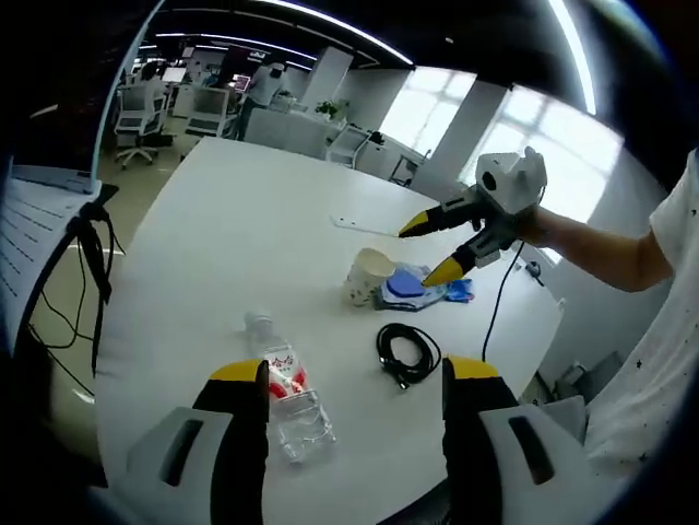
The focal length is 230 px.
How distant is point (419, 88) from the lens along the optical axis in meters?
3.336

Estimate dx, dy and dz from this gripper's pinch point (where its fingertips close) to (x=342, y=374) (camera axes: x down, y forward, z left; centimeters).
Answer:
(9.9, 14.9, 1.5)

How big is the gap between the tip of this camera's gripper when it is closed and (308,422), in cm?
12.6

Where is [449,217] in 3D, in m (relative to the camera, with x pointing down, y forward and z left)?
(-0.056, 0.279, -0.122)

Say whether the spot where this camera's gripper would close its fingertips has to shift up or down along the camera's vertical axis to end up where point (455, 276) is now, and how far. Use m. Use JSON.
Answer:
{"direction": "up", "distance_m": 0.032}

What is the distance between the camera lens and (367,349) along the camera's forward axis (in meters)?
0.324

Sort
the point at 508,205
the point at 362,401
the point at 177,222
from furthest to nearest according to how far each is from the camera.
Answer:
1. the point at 177,222
2. the point at 362,401
3. the point at 508,205

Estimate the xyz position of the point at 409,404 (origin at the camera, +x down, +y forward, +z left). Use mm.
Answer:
(203, 271, -75)

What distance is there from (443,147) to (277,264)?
336.6cm

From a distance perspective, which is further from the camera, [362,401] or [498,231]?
[362,401]

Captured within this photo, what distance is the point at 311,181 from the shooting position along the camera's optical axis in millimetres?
760

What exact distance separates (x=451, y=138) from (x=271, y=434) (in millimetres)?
3598

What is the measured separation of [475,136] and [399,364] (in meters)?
3.243

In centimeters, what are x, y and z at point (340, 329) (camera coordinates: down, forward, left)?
(10.5, 33.3, 2.4)

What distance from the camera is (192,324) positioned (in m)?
0.225

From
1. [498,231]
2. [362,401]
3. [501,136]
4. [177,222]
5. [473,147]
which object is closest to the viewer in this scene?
[498,231]

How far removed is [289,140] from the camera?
101.7cm

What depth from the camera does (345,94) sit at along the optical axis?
507.9 cm

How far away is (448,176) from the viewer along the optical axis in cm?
289.0

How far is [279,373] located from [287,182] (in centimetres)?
61.5

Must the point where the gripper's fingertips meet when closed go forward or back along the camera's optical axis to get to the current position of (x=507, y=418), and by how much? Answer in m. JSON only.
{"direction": "back", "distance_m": 0.073}

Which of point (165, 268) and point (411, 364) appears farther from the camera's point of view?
point (411, 364)

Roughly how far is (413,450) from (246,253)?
0.397 m

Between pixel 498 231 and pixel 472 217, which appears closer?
pixel 498 231

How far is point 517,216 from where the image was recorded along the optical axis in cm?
20.9

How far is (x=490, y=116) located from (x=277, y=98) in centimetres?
273.5

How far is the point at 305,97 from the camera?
15.244 feet
